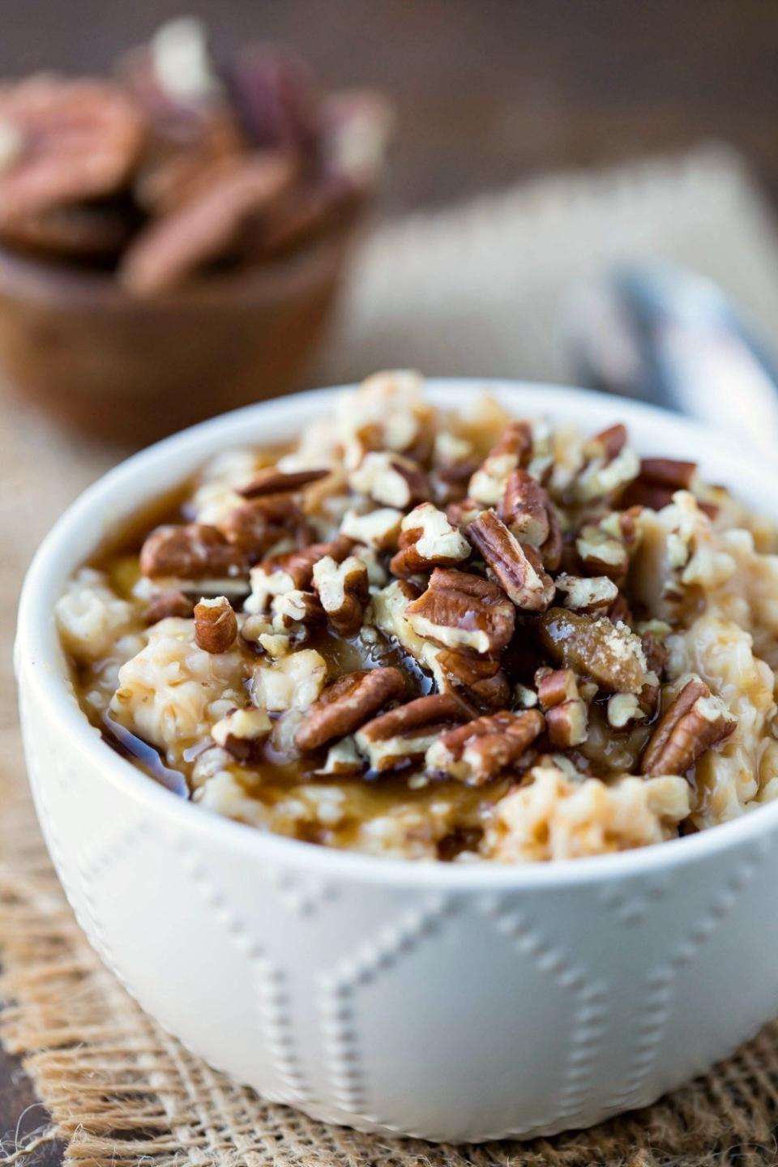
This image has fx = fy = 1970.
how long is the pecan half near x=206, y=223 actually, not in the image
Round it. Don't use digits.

Four centimetres.

